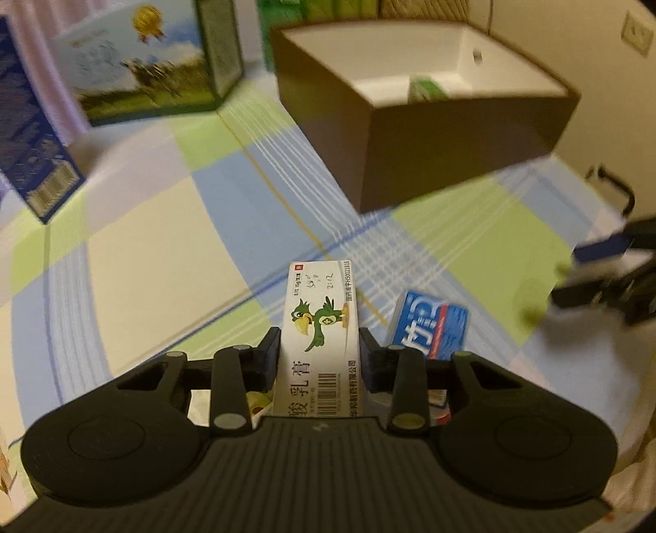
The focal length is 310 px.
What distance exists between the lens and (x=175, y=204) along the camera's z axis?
0.30 m

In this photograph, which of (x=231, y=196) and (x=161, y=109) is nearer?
(x=231, y=196)

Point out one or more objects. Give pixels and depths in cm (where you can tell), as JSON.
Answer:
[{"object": "dark blue carton", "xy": [29, 135]}, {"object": "green parrot", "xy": [320, 324], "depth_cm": 14.8}]

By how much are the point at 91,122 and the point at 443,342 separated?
24.26 inches

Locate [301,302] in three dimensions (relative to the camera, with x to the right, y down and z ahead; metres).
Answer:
(-0.010, 0.022, 0.158)

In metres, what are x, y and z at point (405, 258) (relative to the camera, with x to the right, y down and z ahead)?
(0.074, -0.001, 0.259)

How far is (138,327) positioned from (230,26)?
423 mm

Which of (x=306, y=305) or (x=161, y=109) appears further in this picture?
(x=161, y=109)

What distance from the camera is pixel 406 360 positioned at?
0.299ft

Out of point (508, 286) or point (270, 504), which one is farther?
point (508, 286)

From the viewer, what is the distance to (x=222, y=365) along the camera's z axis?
0.09m

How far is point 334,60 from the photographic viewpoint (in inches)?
14.66

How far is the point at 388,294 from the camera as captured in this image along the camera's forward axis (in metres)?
0.24

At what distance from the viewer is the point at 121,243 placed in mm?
272

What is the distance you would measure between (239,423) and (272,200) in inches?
10.11

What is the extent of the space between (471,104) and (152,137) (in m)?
0.40

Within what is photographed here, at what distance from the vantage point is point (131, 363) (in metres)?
0.21

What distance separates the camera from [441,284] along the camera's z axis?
245 millimetres
